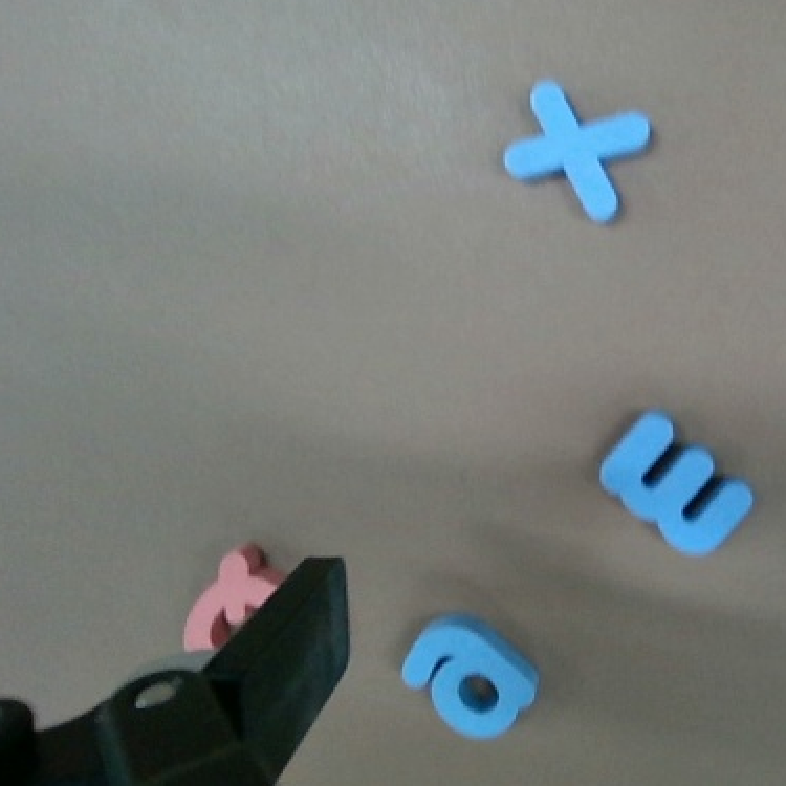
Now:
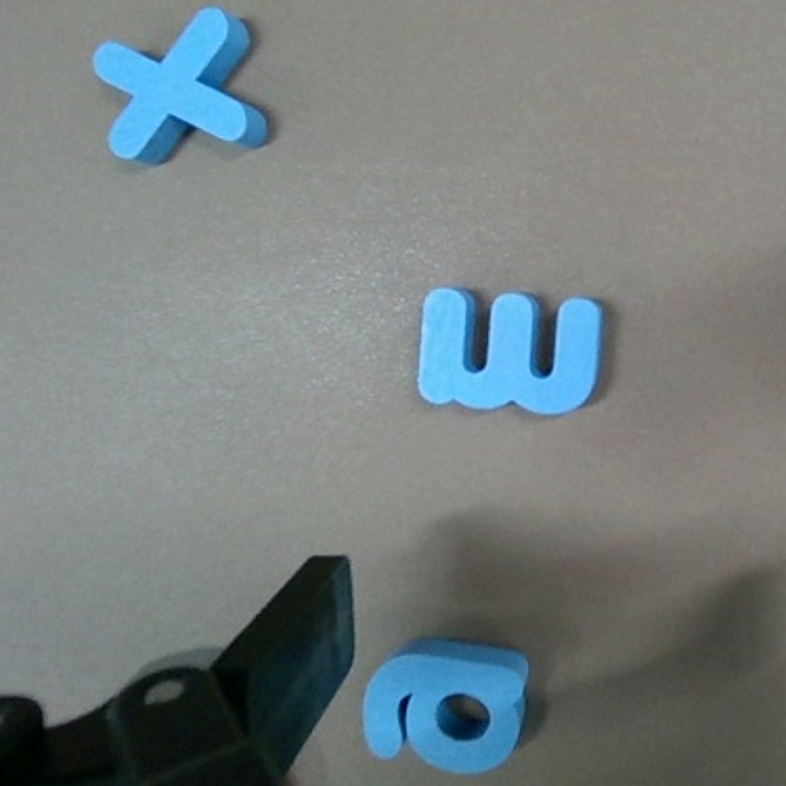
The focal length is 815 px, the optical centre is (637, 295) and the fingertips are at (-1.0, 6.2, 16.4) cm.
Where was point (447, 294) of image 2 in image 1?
[663, 425]
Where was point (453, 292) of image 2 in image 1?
[668, 424]
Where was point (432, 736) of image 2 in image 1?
[450, 696]
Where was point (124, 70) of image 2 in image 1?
[551, 110]
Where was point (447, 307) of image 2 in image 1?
[658, 433]
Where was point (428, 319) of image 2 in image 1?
[639, 433]
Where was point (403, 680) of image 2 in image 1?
[443, 644]
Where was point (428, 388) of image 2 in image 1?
[607, 476]
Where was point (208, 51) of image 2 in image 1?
[618, 144]
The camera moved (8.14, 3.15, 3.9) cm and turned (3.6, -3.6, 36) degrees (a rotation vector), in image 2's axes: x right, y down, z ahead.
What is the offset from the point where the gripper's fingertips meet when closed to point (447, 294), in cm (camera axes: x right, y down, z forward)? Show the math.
Same point in image 1: (663, 425)
Lens distortion: small
With the camera's turn undone = (663, 425) rotated by (-3.6, 3.6, -36) degrees = (800, 419)
Parallax in x = 800 - 447 = 353 px
Pixels from centre = 800 - 637 = 163 px
Depth = (focal length * move right - pixels from centre * move ahead) / parallax = (815 * 8.14 - 163 * 3.9) / 353 = (6634.1 - 635.7) / 353 = 5998.4 / 353 = 17.0 cm
Right of the camera = (x - centre x) * depth / focal length = (447 - 637) * 17.0 / 815 = -4.0 cm
Down from the camera = (y - centre y) * depth / focal length = (294 - 295) * 17.0 / 815 = 0.0 cm
Offset = (right, down, depth) - fingertips = (-4.0, 0.0, 17.0) - (-1.0, 6.2, 16.4) = (-3.0, -6.2, 0.6) cm
Between the fingers? no
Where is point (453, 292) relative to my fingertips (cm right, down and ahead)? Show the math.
Same point in image 1: (668, 424)
Lens distortion: small
With the camera's turn undone = (668, 424) rotated by (-3.6, 3.6, -36) degrees = (804, 415)
Parallax in x = 804 - 453 = 351 px
Pixels from centre = 804 - 637 = 167 px
Depth = (focal length * move right - pixels from centre * move ahead) / parallax = (815 * 8.14 - 167 * 3.9) / 351 = (6634.1 - 651.3) / 351 = 5982.8 / 351 = 17.0 cm
Right of the camera = (x - centre x) * depth / focal length = (453 - 637) * 17.0 / 815 = -3.8 cm
Down from the camera = (y - centre y) * depth / focal length = (292 - 295) * 17.0 / 815 = -0.1 cm
Offset = (right, down, depth) - fingertips = (-3.8, -0.1, 17.0) - (-1.0, 6.2, 16.4) = (-2.8, -6.3, 0.6) cm
Between the fingers? no
